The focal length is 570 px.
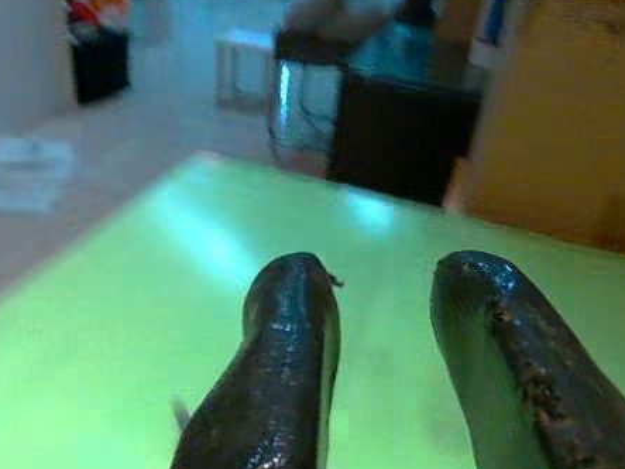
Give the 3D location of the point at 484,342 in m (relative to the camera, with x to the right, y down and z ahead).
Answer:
(0.023, 0.015, 0.076)

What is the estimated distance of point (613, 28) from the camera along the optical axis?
51.8cm

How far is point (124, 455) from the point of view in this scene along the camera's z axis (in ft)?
1.042

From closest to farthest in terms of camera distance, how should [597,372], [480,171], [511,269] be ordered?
[597,372] → [511,269] → [480,171]

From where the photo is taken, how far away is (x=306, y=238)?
21.46 inches

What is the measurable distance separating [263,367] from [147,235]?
0.471 meters

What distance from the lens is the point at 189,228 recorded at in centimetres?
53.6

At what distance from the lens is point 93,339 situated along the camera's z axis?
1.297ft

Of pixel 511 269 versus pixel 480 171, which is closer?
pixel 511 269

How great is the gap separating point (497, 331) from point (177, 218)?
1.637 feet

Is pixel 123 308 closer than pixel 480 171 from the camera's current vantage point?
Yes

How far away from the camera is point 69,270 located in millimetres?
459

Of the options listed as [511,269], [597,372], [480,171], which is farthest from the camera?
[480,171]

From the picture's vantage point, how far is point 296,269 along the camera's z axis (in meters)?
0.091

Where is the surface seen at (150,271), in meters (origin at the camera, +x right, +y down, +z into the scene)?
(-0.130, 0.030, 0.470)

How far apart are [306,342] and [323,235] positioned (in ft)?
1.581

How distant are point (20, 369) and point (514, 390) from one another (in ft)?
1.209

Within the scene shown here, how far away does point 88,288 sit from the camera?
44.1cm

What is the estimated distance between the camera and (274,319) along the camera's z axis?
7.4cm

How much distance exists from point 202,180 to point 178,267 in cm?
16.6

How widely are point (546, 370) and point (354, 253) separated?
0.465 m

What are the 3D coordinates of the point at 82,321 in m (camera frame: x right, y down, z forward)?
(-0.160, 0.061, 0.410)
